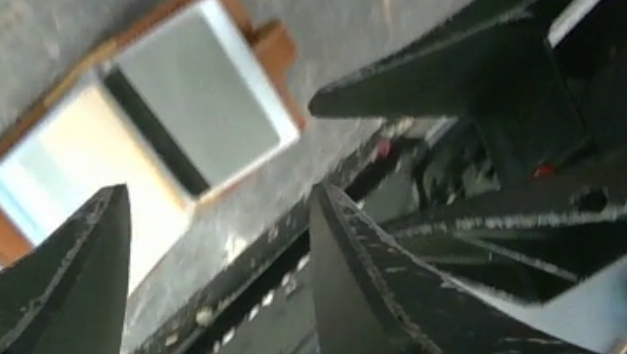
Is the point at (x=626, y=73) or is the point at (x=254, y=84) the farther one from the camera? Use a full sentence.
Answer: From the camera's viewpoint, the farther of the point at (x=626, y=73) and the point at (x=254, y=84) is the point at (x=254, y=84).
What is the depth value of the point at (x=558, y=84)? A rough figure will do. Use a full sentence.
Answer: Along the camera's viewing axis, the point at (x=558, y=84) is 286 millimetres out.
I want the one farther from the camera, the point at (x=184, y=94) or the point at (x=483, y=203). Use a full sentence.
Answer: In this photo, of the point at (x=184, y=94) and the point at (x=483, y=203), the more distant one is the point at (x=184, y=94).
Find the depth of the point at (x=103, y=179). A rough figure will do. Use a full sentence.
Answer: The estimated depth of the point at (x=103, y=179) from the camera is 329 millimetres.
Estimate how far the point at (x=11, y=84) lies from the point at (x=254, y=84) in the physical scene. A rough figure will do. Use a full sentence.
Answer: As the crow flies, the point at (x=254, y=84) to the point at (x=11, y=84) is 111 millimetres.
